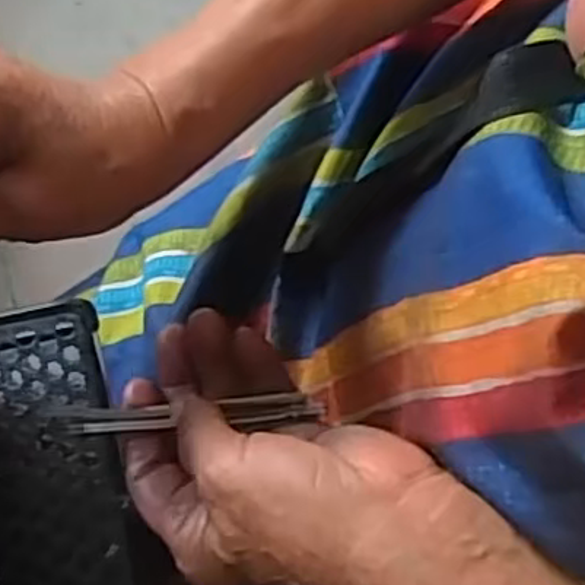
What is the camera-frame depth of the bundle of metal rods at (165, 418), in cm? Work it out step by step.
Edge pixels: (47, 428), (315, 405)
Actual span across the line of sight ≈ 10.9 cm
Span in the image = √((315 − 47)² + (428 − 405)²) = 269 px
Focal length ≈ 920 px
Distance from the camera = focal length × actual span / span in the image = 920 × 10.9 / 269 = 37.3 cm
